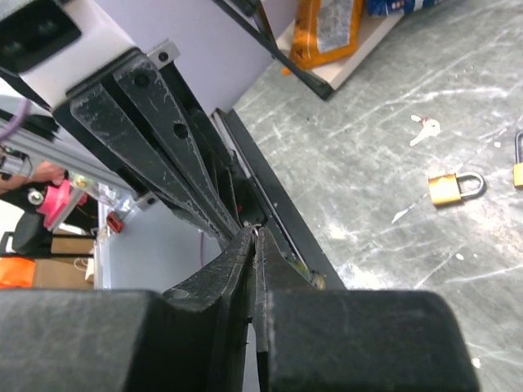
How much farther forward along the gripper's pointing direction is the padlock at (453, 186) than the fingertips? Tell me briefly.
About 17.2 cm along the axis.
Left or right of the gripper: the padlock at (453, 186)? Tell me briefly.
Right, no doubt.
